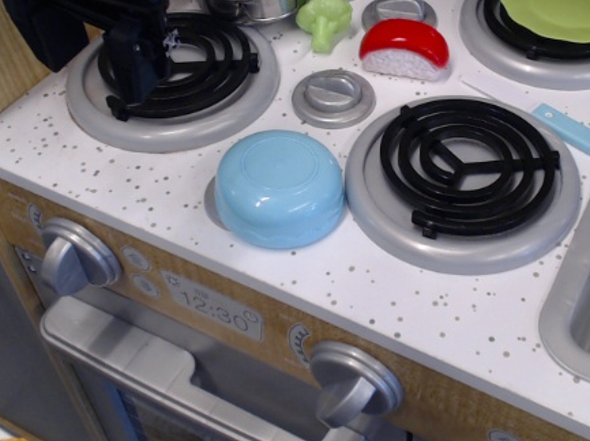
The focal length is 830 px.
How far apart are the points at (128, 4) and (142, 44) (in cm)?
2.3
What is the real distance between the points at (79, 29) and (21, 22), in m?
0.035
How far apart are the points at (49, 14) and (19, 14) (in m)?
0.017
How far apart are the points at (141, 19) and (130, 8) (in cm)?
1.0
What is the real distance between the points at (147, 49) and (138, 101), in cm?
3.3
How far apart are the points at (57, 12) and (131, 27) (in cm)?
6.6
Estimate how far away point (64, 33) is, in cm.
41.2
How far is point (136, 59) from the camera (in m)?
0.368
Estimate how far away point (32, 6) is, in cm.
38.5
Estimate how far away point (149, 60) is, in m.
0.393
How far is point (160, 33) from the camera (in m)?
0.361
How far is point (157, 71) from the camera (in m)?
0.403
